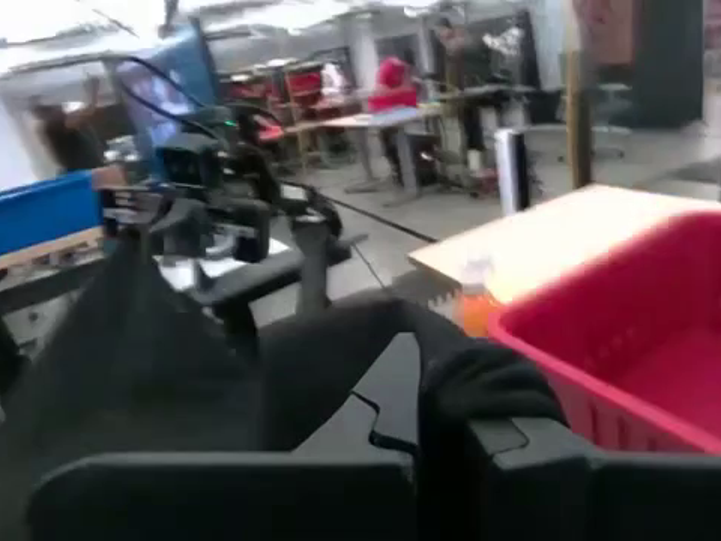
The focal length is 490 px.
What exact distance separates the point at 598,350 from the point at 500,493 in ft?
2.38

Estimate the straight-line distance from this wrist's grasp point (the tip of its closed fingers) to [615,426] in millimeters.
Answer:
453

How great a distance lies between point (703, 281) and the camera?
0.74 metres

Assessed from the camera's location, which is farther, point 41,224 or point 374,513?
point 41,224

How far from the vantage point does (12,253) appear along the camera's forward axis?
201.1 cm

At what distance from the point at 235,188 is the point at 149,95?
2.804 ft

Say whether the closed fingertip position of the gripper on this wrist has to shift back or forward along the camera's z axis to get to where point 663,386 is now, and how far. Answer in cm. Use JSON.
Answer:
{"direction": "forward", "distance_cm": 57.4}

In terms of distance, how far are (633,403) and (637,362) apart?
0.34 meters

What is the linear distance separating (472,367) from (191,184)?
521mm

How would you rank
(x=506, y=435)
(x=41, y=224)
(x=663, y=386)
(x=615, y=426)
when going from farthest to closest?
(x=41, y=224), (x=663, y=386), (x=615, y=426), (x=506, y=435)

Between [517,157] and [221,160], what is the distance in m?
2.63

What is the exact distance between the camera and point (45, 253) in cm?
204.2

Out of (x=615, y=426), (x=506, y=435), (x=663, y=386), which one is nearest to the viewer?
(x=506, y=435)

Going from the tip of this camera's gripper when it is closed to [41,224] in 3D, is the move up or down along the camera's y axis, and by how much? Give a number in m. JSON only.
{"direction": "up", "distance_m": 0.205}

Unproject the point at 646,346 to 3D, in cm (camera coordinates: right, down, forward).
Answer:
(44.3, 11.7, 74.2)

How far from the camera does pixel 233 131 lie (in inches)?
23.15

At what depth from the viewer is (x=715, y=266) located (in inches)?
28.31

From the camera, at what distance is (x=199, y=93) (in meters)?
0.99

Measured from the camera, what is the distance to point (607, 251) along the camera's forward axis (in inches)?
26.90

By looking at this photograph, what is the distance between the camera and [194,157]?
54.3 cm

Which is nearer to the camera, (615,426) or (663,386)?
(615,426)

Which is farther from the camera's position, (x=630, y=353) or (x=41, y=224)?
(x=41, y=224)

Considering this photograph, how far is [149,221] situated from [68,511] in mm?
544

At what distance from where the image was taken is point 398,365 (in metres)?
0.09

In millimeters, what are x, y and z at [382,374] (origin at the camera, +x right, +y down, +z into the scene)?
(4, 18, 83)

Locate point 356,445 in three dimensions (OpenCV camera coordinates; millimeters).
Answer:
(0, 21, 60)

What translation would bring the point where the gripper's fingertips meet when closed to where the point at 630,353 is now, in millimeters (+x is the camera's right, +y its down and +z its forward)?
(395, 107, 619)
